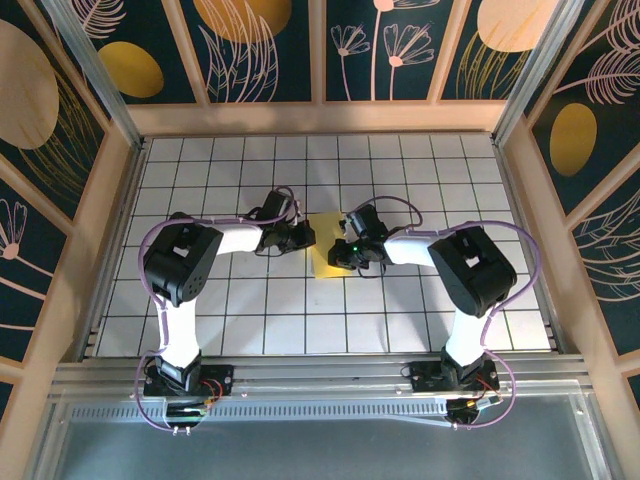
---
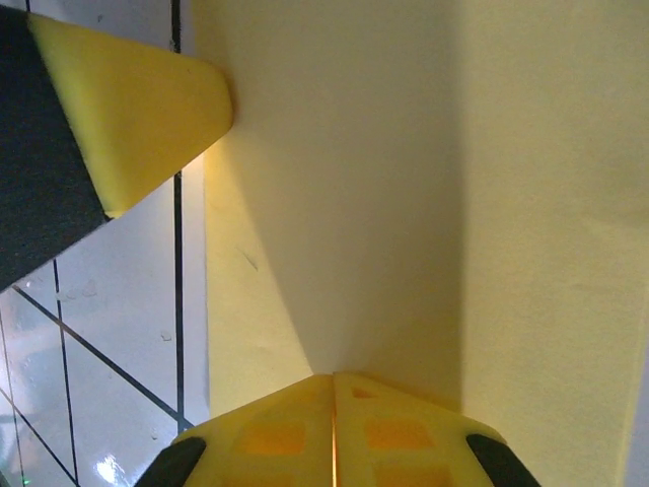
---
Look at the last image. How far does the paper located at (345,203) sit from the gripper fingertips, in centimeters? 4.5
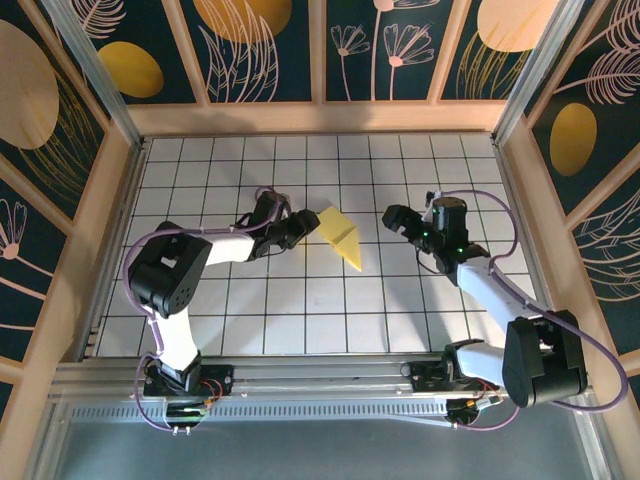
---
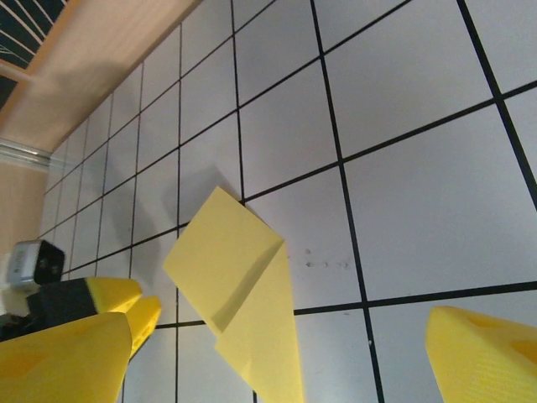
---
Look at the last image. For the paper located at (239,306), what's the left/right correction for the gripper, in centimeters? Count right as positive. -2.6
